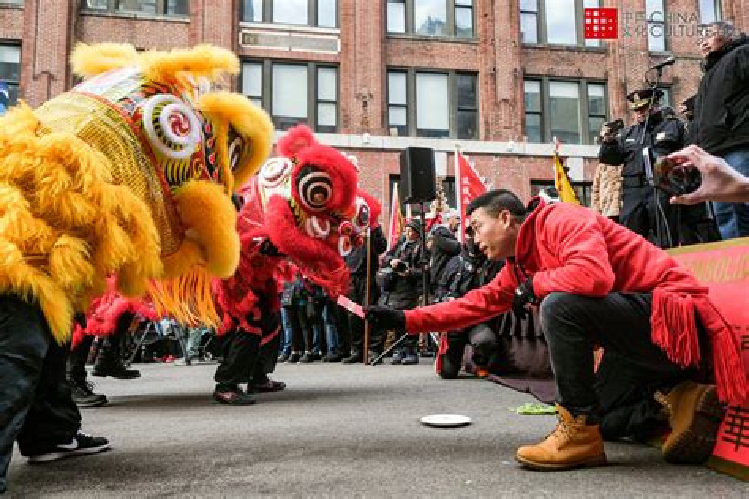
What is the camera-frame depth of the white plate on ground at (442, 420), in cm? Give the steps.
Opposite edges: (419, 420), (472, 420)
True size across the line of sight: about 27.7 cm
Apparent size = 472 - 419 = 53 px
Focal length: about 670 px
Distance from the camera = focal length * true size / apparent size = 670 * 27.7 / 53 = 350.2 cm
